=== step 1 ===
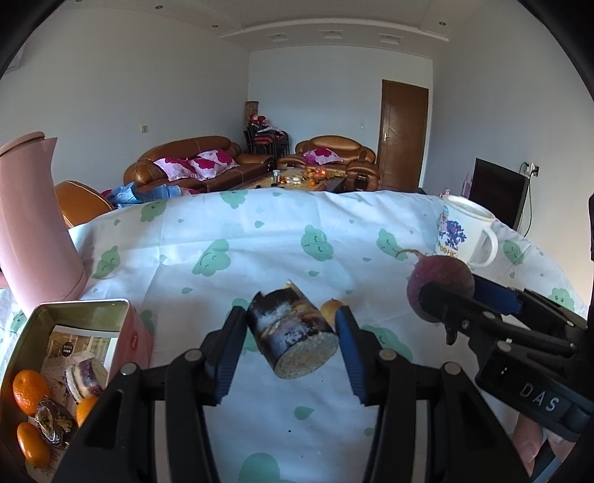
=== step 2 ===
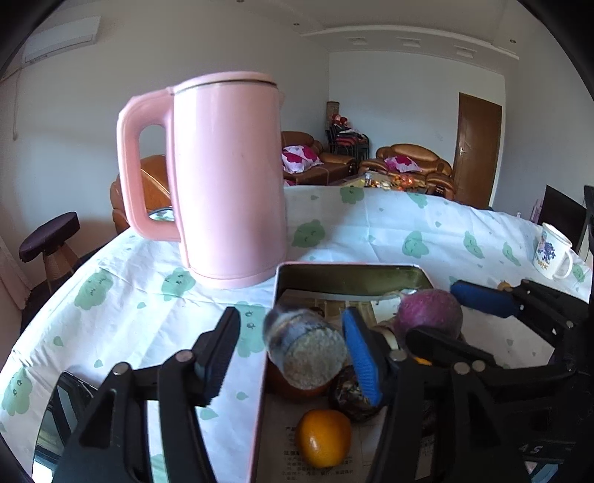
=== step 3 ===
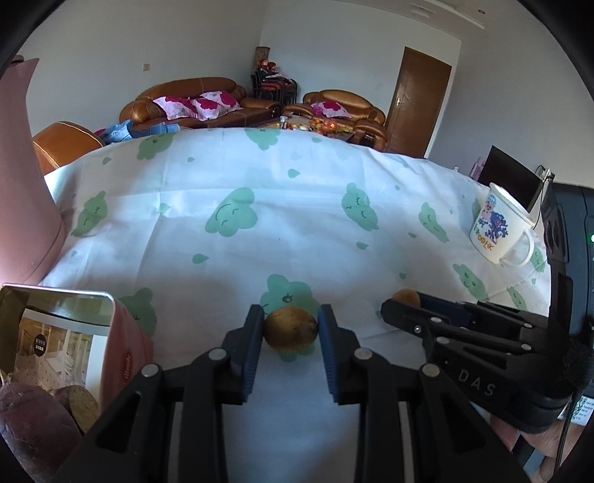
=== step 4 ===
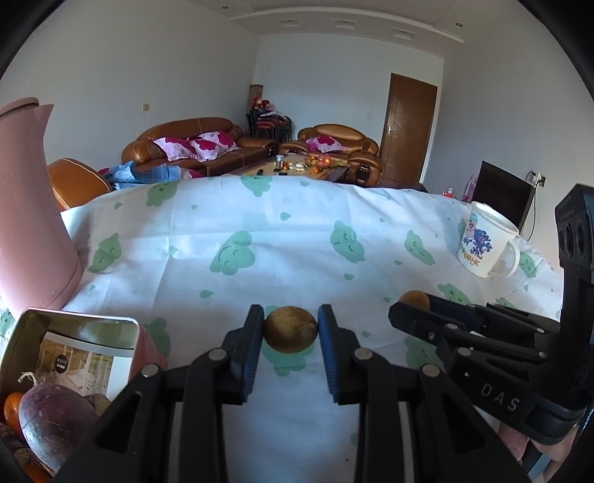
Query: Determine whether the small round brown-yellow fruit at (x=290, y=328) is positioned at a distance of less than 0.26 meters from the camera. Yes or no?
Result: yes
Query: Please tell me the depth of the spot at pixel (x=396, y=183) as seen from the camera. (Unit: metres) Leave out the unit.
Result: 3.72
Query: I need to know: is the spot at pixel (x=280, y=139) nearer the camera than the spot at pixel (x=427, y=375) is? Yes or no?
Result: no
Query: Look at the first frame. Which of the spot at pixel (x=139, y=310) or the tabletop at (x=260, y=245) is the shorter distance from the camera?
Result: spot at pixel (x=139, y=310)
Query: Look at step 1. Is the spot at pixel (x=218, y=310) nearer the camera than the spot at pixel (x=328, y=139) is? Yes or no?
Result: yes
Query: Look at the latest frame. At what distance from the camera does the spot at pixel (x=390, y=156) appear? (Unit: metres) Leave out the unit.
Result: 3.57
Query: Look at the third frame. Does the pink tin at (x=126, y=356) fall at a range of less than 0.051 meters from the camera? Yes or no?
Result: no
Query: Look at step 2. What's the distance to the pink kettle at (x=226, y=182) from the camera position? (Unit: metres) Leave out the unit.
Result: 0.20
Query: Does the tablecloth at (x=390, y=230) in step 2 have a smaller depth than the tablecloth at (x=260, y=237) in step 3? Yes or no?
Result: no
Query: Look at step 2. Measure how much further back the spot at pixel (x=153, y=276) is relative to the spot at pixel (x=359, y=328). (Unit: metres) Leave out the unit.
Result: 0.16
